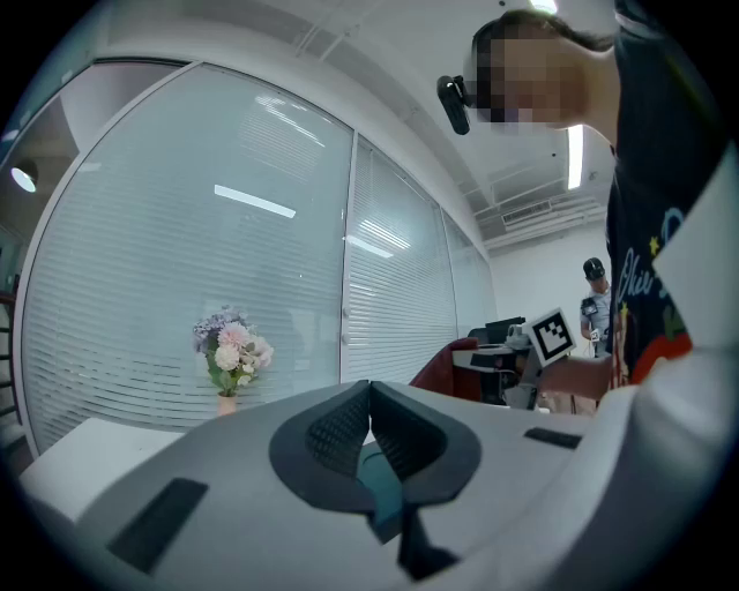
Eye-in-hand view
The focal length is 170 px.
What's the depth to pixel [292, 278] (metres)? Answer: Pixel [292, 278] sits about 0.539 metres away.
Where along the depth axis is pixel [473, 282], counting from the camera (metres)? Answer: It's 1.891 metres away.
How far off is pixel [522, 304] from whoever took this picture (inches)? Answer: The camera is 93.8 inches from pixel [522, 304].
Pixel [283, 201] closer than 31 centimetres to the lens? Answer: no
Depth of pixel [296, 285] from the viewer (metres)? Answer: Looks like 0.544 metres.
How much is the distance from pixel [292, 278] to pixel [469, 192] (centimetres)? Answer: Estimated: 314.8 centimetres.
